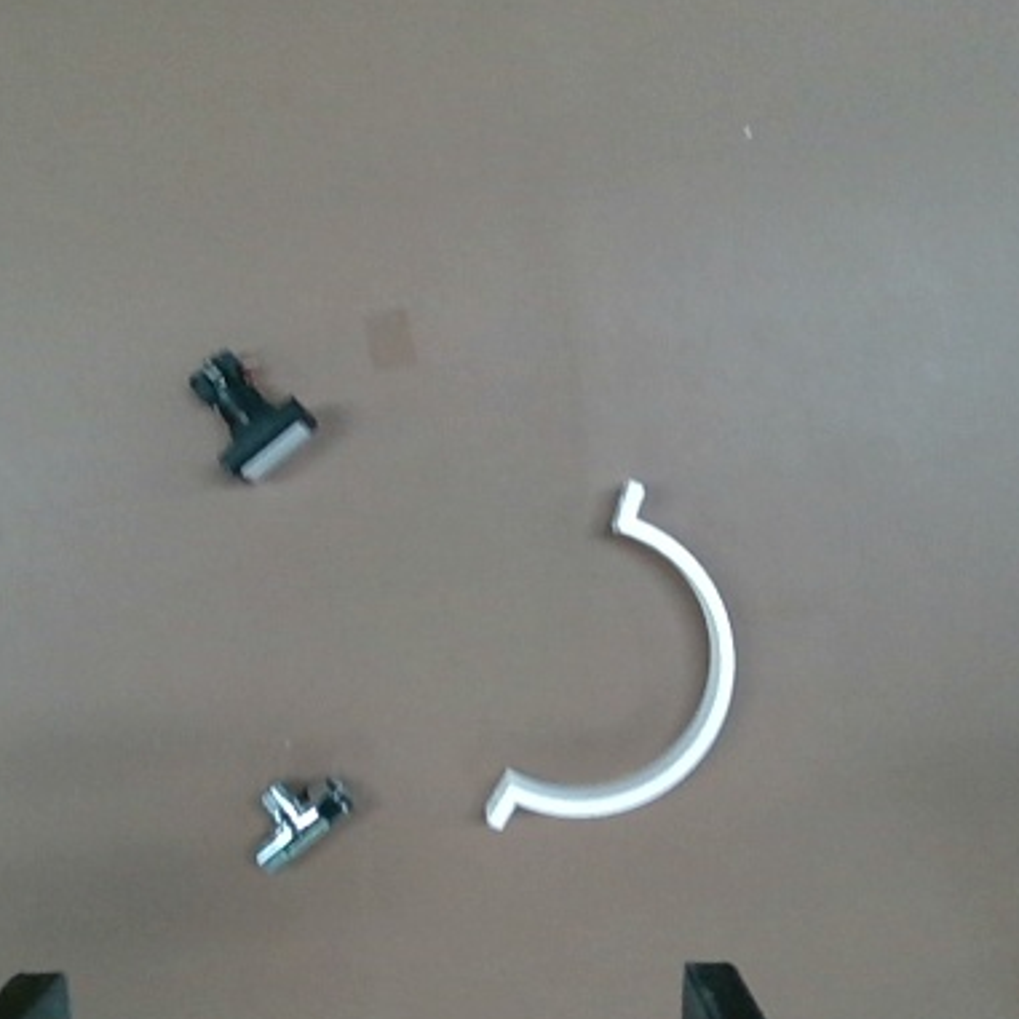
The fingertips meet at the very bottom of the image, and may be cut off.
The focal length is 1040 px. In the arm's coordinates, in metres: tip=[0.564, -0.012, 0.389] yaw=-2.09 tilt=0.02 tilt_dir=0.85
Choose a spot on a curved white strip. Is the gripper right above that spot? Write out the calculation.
Curved white strip: at (520, 790)
Where the gripper would land: (442, 653)
Gap right in the image ≈ 0.040 m
Gap up in the image ≈ -0.070 m
Image right, in the arm's axes = (cos(yaw), sin(yaw)) = (cos(-2.09), sin(-2.09)) = (-0.496, -0.868)
Image up, in the arm's axes = (-sin(yaw), cos(yaw)) = (0.868, -0.496)
Move = gap right × image right + gap up × image up = 0.040 × (-0.496, -0.868) + (-0.070) × (0.868, -0.496) = (-0.081, 0.000) m
New position = tip + move = (0.564, -0.012) + (-0.081, 0.000) = (0.483, -0.012) m
Distance to move = √((-0.081)² + 0.000²) = 0.081 m
Lined up (within 0.02 m)? 0.081 ≥ 0.02, so no
